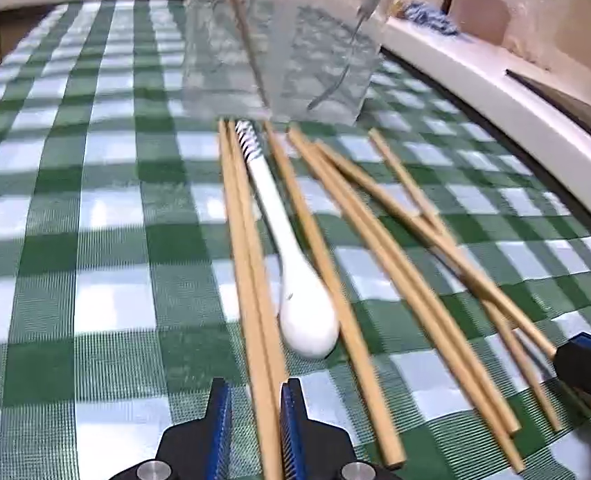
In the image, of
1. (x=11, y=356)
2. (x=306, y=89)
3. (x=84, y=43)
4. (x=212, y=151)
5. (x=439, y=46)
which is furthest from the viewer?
(x=439, y=46)

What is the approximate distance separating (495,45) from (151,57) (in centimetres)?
77.3

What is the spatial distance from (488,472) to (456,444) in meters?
0.017

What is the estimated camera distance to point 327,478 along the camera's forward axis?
7.3 cm

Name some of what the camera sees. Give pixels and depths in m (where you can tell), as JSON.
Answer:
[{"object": "green checked tablecloth", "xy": [36, 277], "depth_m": 0.151}, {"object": "clear plastic container", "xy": [285, 14]}, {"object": "white ceramic spoon", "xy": [299, 277], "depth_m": 0.169}]

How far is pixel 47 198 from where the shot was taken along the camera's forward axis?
0.190 m

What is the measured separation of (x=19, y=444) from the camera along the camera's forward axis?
0.100 meters

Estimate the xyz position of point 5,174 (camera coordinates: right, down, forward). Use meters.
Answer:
(-0.161, -0.041, 0.199)

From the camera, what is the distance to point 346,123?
33.1 centimetres

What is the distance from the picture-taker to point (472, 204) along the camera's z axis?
10.89 inches

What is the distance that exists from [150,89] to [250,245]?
0.667 feet

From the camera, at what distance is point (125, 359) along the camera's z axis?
0.443 ft

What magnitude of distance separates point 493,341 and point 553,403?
0.141 feet

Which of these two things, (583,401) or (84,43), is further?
(84,43)

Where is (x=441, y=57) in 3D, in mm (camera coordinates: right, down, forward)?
(175, -219, 454)

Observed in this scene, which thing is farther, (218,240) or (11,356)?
(218,240)

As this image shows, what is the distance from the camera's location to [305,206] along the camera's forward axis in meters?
0.217

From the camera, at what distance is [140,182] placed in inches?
8.46
